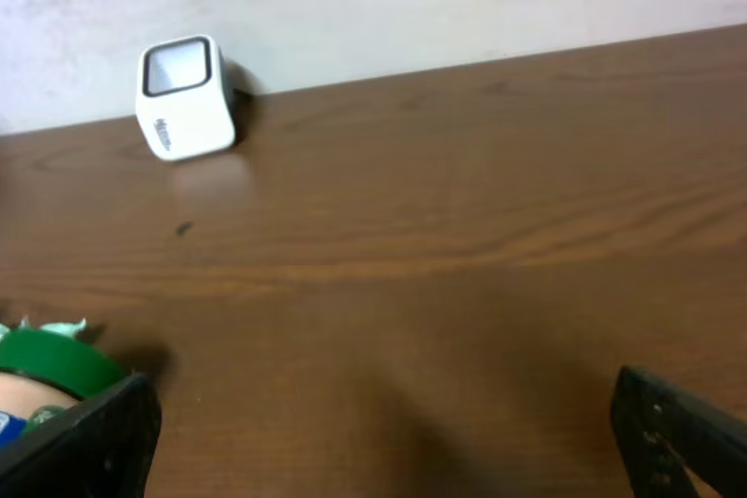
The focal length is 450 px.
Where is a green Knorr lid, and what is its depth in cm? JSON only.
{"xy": [39, 354], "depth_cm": 20.9}
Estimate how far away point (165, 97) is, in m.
0.432
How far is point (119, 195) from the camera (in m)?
0.432
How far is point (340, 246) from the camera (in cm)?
32.4
